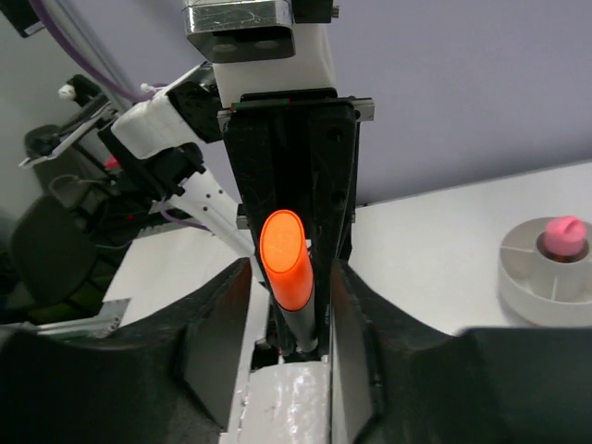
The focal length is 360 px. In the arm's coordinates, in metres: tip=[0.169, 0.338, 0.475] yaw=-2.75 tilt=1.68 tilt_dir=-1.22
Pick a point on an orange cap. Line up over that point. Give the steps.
Orange cap: pixel (288, 250)
Where the gripper would land: (289, 266)
Offset right in the picture ≈ 0.010 m
Offset up in the picture ≈ -0.014 m (as if seen from straight overhead; perspective puts the point's pixel above the landing spot)
Picture right, in the arm's axes = (cos(yaw), sin(yaw)) = (cos(-2.75), sin(-2.75)) = (-0.924, -0.382)
Picture up, in the arm's axes = (-sin(yaw), cos(yaw)) = (0.382, -0.924)
Move = offset right × picture right + offset up × picture up = 0.010 × (-0.924, -0.382) + (-0.014) × (0.382, -0.924) = (-0.015, 0.009) m
Target = tip + move = (0.169, 0.338) + (-0.015, 0.009) = (0.154, 0.347) m
Length of the move = √((-0.015)² + 0.009²) = 0.017 m
Lined up already (within 0.02 m)? 0.017 < 0.02, so yes
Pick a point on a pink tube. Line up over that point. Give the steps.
Pink tube: pixel (562, 235)
Where the gripper would land: (289, 266)
Offset right in the picture ≈ 0.245 m
Offset up in the picture ≈ 0.218 m
Picture right, in the arm's axes = (cos(yaw), sin(yaw)) = (cos(-2.75), sin(-2.75)) = (-0.924, -0.382)
Picture up, in the arm's axes = (-sin(yaw), cos(yaw)) = (0.382, -0.924)
Move = offset right × picture right + offset up × picture up = 0.245 × (-0.924, -0.382) + 0.218 × (0.382, -0.924) = (-0.143, -0.295) m
Target = tip + move = (0.169, 0.338) + (-0.143, -0.295) = (0.026, 0.043) m
Length of the move = √((-0.143)² + (-0.295)²) = 0.328 m
Lined up already (within 0.02 m)? 0.328 ≥ 0.02, so no
